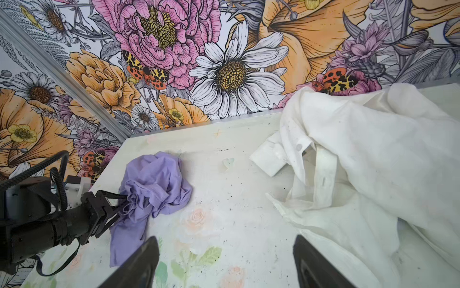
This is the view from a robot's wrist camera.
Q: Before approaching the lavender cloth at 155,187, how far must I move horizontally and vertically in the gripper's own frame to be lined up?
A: left by 17.3 cm, then down by 17.1 cm
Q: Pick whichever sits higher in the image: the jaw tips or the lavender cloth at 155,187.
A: the lavender cloth at 155,187
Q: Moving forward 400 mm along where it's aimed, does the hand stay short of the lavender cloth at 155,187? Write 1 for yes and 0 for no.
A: 0
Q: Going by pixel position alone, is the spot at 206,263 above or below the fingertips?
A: below
